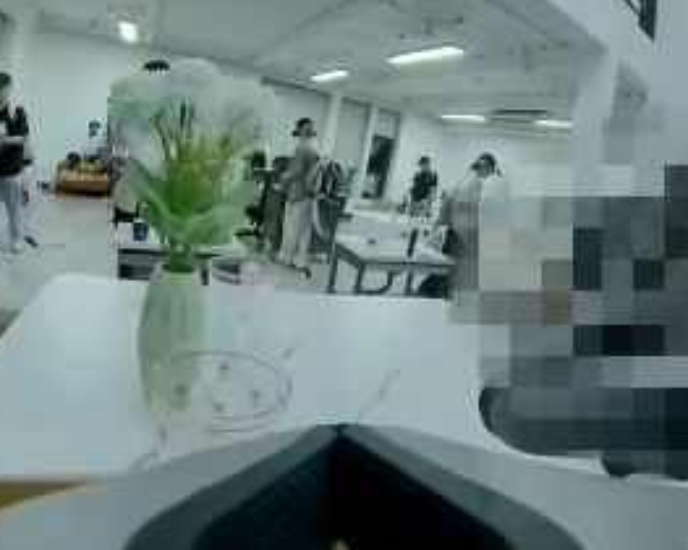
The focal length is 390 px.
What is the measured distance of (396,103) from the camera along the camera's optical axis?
481.3 centimetres

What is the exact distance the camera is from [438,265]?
2505 mm

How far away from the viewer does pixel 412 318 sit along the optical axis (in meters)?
0.676

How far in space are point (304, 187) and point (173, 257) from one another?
3.857 m

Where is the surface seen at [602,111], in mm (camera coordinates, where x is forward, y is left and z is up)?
(2971, -2308, 1397)

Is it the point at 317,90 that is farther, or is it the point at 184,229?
the point at 317,90

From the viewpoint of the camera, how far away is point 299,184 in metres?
4.047

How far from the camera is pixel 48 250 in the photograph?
3.060 metres

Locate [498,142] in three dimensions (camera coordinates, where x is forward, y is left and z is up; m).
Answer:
(4.621, -1.955, 1.635)

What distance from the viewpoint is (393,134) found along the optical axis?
16.048 ft

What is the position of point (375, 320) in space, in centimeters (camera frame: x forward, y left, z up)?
(63.6, -5.1, -7.4)

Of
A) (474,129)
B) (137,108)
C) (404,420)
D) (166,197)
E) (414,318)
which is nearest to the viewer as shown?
(137,108)

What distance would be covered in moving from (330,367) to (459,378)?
168 mm

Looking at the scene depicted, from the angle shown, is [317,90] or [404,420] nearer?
[404,420]

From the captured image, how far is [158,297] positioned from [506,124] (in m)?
5.194

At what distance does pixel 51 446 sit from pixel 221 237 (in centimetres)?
21.3

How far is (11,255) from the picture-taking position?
2780 mm

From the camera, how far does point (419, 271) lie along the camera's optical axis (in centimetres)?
243.7

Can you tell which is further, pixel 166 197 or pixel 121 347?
pixel 121 347

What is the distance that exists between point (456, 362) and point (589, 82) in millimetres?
3742

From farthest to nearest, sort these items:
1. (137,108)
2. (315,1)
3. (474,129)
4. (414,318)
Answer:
(474,129) → (315,1) → (414,318) → (137,108)

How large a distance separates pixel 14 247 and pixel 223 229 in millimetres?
3682

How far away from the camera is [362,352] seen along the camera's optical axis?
1.725ft
